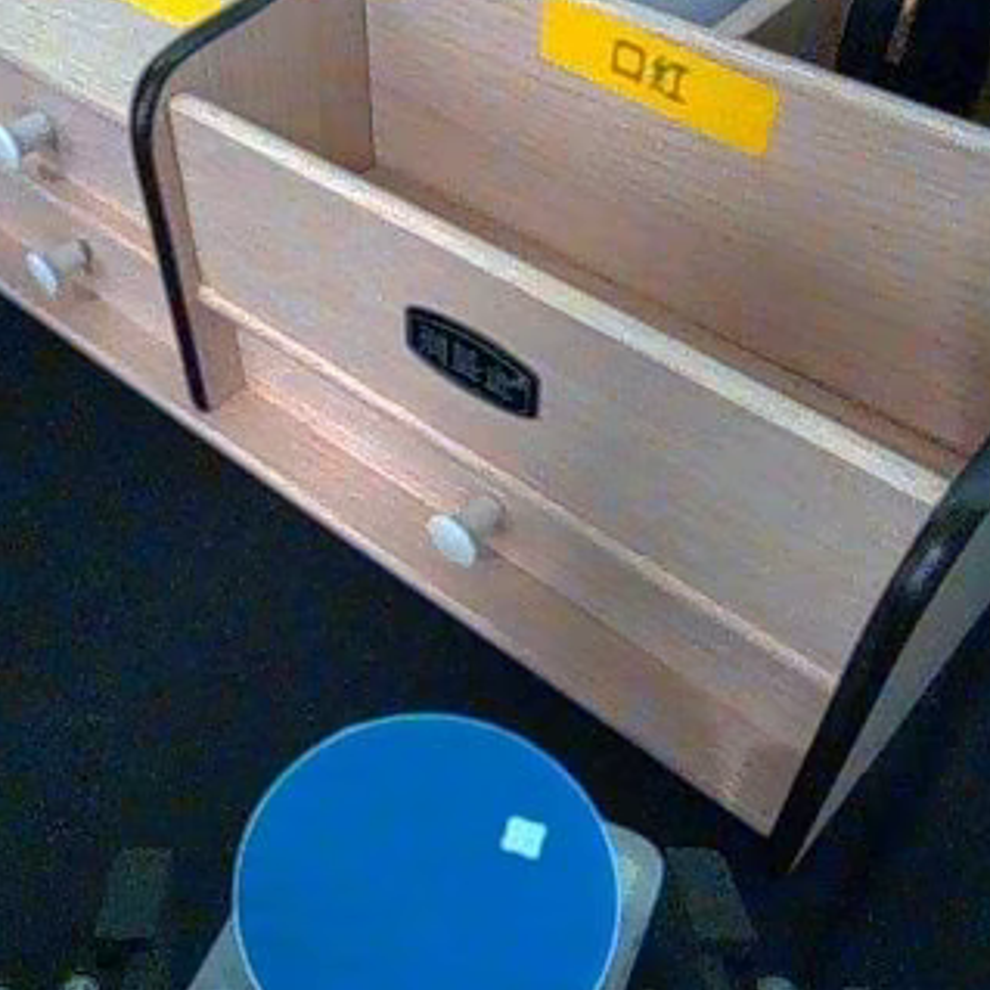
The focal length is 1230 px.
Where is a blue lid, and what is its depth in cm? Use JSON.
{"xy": [426, 870], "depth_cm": 16.3}
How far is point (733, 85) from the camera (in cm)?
21.1
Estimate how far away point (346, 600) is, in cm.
27.1
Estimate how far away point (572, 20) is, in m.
0.228
